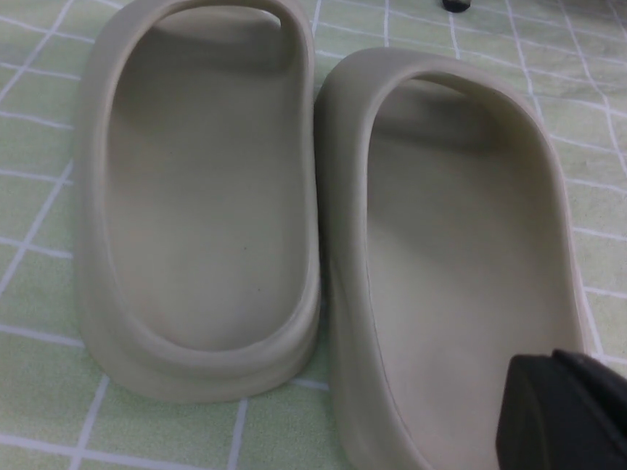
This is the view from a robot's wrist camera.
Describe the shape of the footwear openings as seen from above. Elongated with rounded ends
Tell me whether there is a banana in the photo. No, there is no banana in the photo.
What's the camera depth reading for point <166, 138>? 0.297 meters
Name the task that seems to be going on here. Handling or arranging a pair of shoes
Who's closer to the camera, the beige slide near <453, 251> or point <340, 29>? The beige slide near <453, 251>
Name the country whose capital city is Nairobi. Nairobi is the capital of Kenya.
